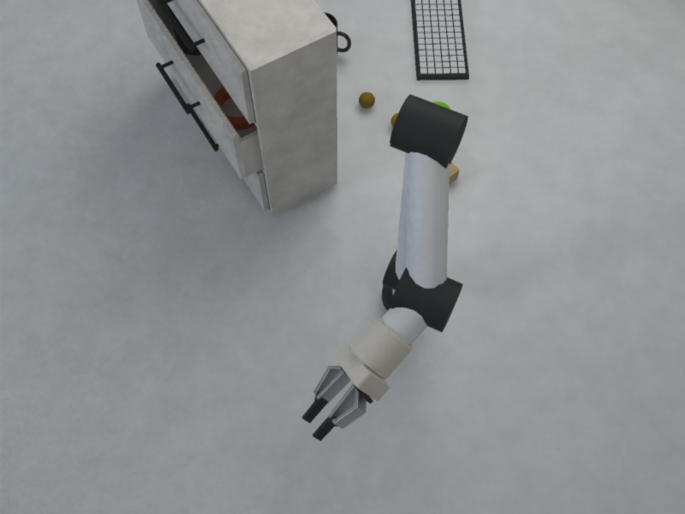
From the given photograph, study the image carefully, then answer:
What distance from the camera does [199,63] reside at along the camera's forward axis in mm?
1767

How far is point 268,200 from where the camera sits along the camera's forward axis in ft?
5.793

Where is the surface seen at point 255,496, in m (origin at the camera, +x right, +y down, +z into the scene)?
(-0.167, 0.459, 1.520)

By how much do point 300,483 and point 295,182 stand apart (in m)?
0.631

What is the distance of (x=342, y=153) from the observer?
1.873 m

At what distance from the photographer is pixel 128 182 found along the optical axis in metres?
1.835

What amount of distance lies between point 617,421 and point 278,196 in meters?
0.845

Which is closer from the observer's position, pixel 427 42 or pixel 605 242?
pixel 605 242

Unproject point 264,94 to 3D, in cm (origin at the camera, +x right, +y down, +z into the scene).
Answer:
(-14.0, -29.0, 141.9)

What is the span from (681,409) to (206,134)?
116.3 centimetres

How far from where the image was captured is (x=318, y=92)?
1505 mm

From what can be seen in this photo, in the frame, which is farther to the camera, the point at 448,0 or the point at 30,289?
the point at 448,0

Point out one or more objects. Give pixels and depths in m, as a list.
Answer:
- ball (366, 100): 1.899 m

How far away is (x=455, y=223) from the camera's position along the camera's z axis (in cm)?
179.0

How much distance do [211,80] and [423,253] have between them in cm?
82.9

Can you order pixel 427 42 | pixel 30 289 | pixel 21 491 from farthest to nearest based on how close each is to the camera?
1. pixel 427 42
2. pixel 30 289
3. pixel 21 491

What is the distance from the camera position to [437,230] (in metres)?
1.125

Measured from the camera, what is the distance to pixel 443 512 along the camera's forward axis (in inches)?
59.34
